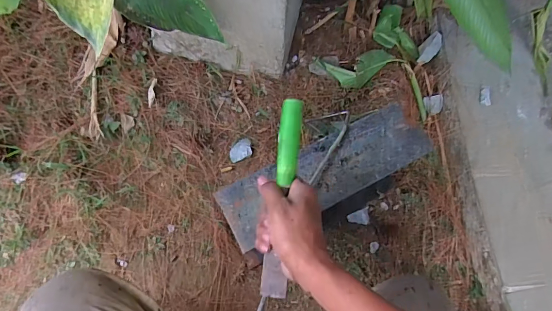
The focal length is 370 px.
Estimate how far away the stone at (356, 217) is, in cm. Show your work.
Endpoints: (346, 217), (369, 217)
True span ~ 4.5 cm
Span in pixels = 369 - 346 = 23 px
Depth = focal length * true span / span in pixels = 370 * 4.5 / 23 = 72.4 cm
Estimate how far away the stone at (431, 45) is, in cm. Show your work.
Endpoints: (416, 61), (442, 36)
True span ~ 8.1 cm
Span in pixels = sqrt((442 - 416)**2 + (61 - 36)**2) = 36 px
Depth = focal length * true span / span in pixels = 370 * 8.1 / 36 = 83.2 cm
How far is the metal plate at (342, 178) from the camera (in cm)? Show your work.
Endpoints: (228, 224), (420, 128)
True span ~ 32.5 cm
Span in pixels = sqrt((420 - 228)**2 + (224 - 128)**2) = 215 px
Depth = focal length * true span / span in pixels = 370 * 32.5 / 215 = 55.9 cm
